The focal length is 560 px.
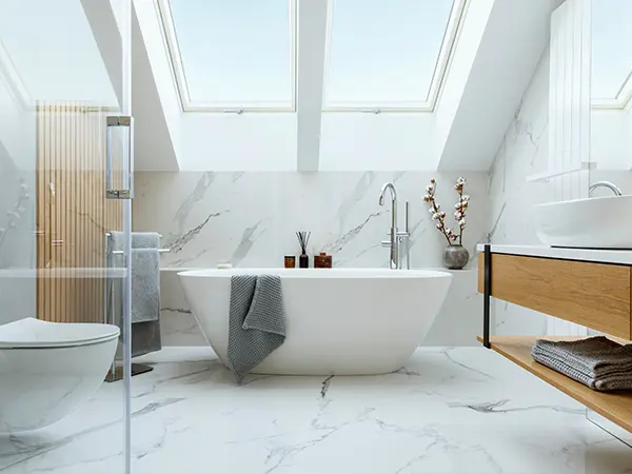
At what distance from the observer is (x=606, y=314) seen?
146cm

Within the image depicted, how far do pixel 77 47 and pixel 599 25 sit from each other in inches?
92.4

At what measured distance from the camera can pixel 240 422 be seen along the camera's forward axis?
2.51 metres

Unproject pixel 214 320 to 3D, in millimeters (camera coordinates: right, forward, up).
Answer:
(-587, 3238, -483)

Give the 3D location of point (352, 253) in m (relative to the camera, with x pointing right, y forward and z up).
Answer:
(0.28, 4.33, -0.13)

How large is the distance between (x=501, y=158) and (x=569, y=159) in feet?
3.92

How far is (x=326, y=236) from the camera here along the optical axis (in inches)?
171

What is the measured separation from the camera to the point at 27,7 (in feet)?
3.52

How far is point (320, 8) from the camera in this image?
3.13 metres

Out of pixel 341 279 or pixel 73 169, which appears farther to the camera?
pixel 341 279

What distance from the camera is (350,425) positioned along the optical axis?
2488 millimetres

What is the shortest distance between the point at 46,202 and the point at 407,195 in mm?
3437

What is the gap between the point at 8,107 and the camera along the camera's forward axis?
103cm

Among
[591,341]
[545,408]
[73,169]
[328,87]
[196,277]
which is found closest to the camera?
[73,169]

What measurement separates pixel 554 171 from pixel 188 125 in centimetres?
271

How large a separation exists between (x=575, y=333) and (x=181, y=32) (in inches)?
123

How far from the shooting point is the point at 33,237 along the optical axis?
1117 millimetres

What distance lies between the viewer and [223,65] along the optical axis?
4.12 meters

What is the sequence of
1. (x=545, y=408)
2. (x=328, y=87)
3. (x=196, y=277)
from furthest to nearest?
(x=328, y=87), (x=196, y=277), (x=545, y=408)

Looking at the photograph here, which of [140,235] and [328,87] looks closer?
[140,235]

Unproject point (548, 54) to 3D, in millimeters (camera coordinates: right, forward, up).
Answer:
(1422, 3434, 1119)

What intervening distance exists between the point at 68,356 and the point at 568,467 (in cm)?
175
